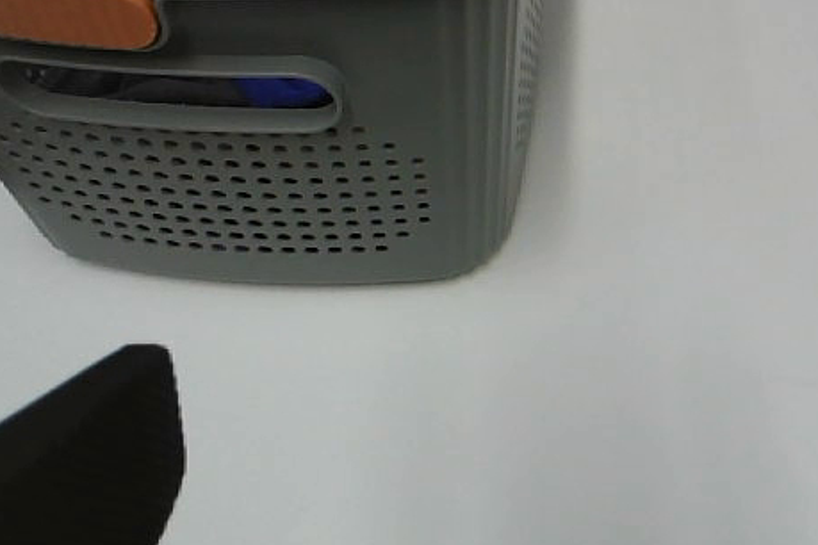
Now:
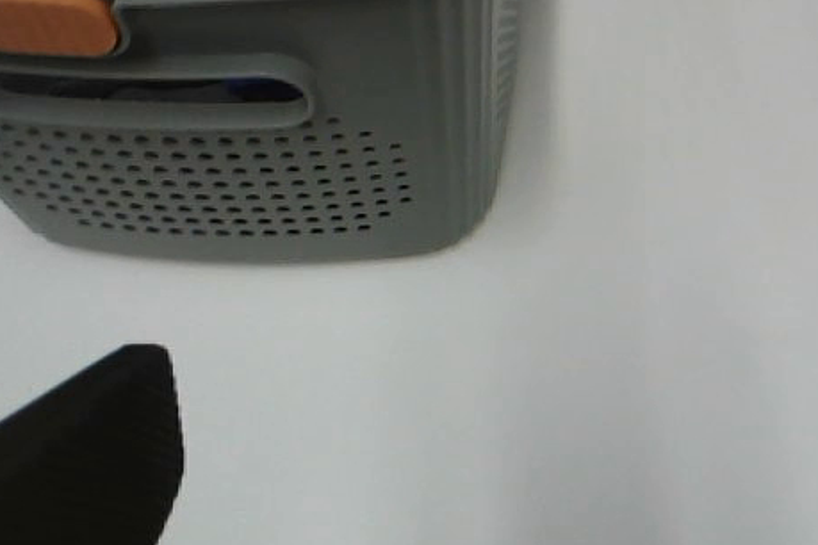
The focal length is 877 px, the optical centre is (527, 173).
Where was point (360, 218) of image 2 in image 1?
[379, 237]
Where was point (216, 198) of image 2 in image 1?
[238, 210]
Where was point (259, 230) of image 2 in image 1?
[278, 247]
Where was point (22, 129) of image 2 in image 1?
[55, 130]
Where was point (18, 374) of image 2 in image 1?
[28, 387]
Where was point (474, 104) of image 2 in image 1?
[495, 121]
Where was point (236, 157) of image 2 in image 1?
[261, 165]
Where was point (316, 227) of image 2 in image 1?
[334, 245]
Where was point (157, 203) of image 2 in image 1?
[180, 214]
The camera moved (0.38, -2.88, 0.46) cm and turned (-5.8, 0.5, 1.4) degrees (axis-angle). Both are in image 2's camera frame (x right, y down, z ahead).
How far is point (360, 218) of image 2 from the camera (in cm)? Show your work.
Match in image 1: (379, 237)
Lens distortion: small
With the camera's turn undone = (379, 237) rotated by (5.8, -0.5, -1.4) degrees = (372, 152)
Parallax in y = 152 - 218 = -66 px
Pixels from centre = 152 - 173 = -21 px
Depth = (focal length * move down - pixels from centre * move ahead) / parallax = (877 * (-2.88) - (-21) * 0.46) / (-66) = (-2525.76 - (-9.66)) / (-66) = -2516.1 / (-66) = 38.1 cm
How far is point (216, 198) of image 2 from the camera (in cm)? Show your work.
Match in image 1: (238, 210)
Lens distortion: small
With the camera's turn undone = (238, 210) rotated by (5.8, -0.5, -1.4) degrees = (229, 128)
Parallax in y = 128 - 198 = -70 px
Pixels from centre = 128 - 173 = -45 px
Depth = (focal length * move down - pixels from centre * move ahead) / parallax = (877 * (-2.88) - (-45) * 0.46) / (-70) = (-2525.76 - (-20.7)) / (-70) = -2505.06 / (-70) = 35.8 cm
